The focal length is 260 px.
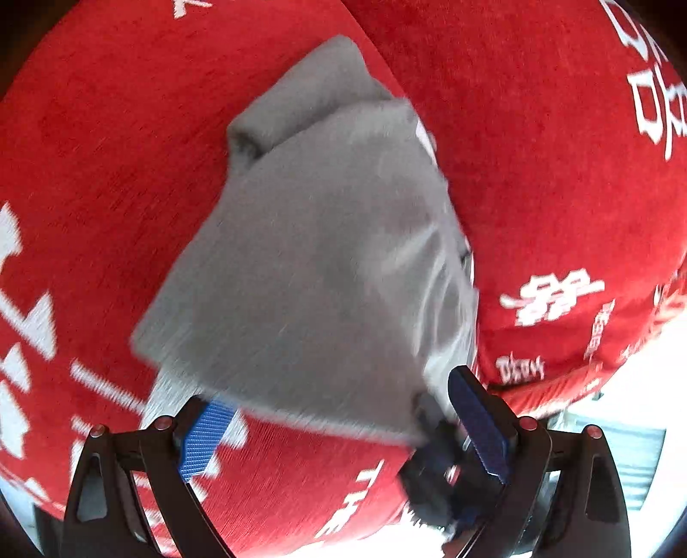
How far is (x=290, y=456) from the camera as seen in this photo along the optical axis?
0.158 m

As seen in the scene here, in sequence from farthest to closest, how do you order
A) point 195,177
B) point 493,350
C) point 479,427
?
point 493,350
point 195,177
point 479,427

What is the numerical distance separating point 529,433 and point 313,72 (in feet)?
0.721

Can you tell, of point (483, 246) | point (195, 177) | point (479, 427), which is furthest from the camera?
point (483, 246)

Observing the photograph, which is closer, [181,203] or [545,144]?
[181,203]

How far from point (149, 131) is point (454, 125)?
0.287m

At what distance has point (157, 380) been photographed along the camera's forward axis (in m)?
0.089

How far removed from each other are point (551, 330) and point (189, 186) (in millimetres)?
656

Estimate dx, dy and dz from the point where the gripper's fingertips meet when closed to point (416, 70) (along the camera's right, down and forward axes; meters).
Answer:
(0.076, -0.269, 0.070)

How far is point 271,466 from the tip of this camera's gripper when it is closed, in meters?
0.100

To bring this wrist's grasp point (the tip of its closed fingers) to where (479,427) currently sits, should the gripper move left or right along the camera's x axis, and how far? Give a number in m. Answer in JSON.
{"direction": "right", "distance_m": 0.047}

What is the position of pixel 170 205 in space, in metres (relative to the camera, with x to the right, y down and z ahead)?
(-0.078, -0.038, 0.094)

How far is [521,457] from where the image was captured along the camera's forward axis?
0.051 m

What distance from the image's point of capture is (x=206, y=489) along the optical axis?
10.6 centimetres

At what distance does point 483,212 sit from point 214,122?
330mm

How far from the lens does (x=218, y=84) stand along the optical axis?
101 mm

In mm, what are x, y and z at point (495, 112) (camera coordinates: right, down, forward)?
(157, -187, 197)

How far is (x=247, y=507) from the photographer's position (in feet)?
0.418

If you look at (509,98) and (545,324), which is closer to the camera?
(509,98)

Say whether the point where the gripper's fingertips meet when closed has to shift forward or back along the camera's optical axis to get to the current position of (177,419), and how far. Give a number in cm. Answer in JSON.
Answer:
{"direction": "back", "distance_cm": 6.3}

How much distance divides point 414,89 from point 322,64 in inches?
5.60

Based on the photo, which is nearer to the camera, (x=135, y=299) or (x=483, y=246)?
(x=135, y=299)

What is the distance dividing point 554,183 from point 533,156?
0.048 m

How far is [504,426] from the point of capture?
0.065m

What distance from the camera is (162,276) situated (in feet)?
0.313

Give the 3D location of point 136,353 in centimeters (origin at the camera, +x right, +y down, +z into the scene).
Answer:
(-8.7, 2.6, 8.2)

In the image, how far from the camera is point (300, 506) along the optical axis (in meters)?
0.167
